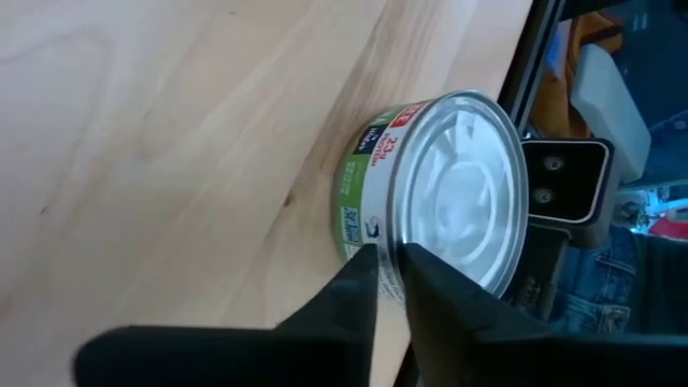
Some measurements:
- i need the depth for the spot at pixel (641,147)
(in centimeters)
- 53.2 centimeters
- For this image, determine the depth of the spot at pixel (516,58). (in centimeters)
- 20.4 centimeters
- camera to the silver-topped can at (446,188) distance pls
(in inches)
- 4.5 inches
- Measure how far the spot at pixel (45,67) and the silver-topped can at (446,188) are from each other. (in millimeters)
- 108 millimeters
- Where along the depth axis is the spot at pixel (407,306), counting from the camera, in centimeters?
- 8.5 centimeters
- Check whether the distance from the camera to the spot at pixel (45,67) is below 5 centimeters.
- nope
